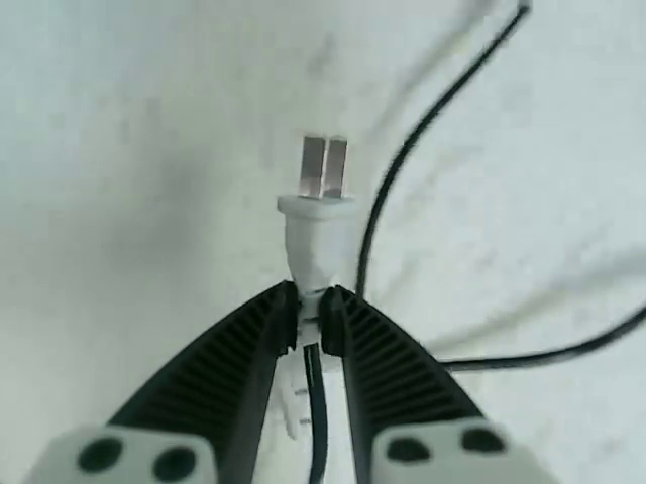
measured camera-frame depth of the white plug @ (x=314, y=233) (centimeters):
12.8
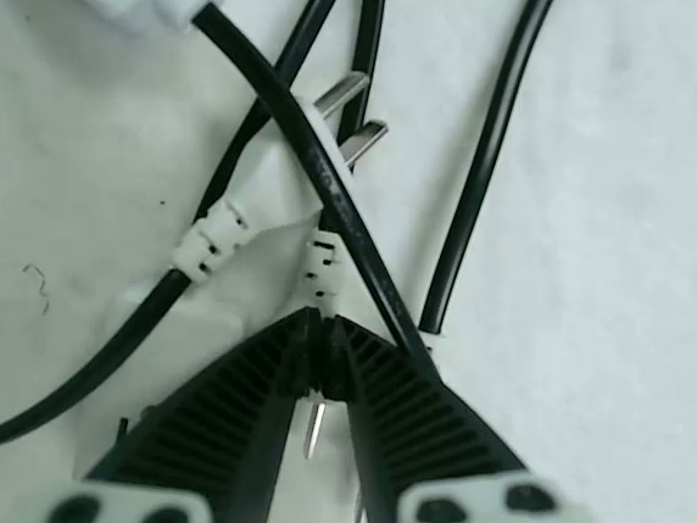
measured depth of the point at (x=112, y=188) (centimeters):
12.4
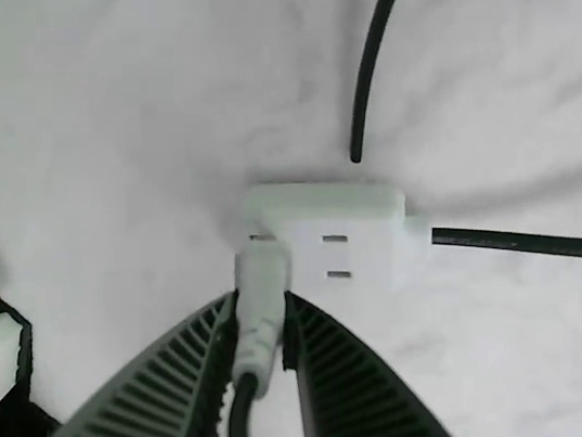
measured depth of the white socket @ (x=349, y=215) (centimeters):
13.6
